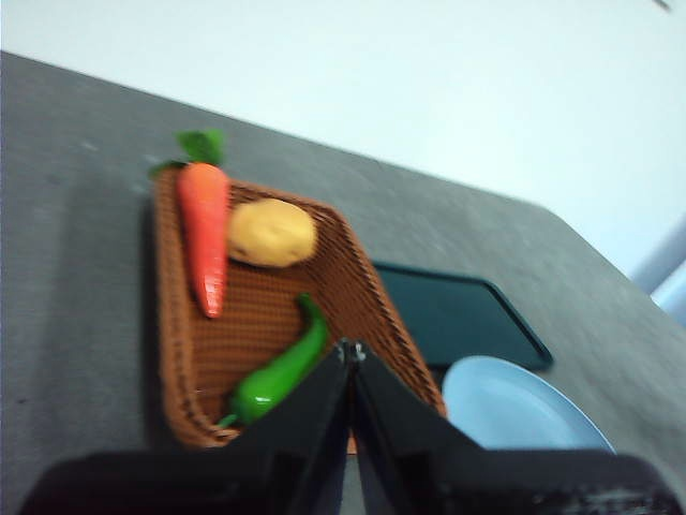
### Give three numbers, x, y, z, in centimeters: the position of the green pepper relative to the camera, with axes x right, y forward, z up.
-4.9, 34.1, -7.7

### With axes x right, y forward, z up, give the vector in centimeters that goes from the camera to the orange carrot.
-12.0, 40.2, 2.0

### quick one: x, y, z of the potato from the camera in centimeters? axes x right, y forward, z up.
-7.1, 43.7, 2.2

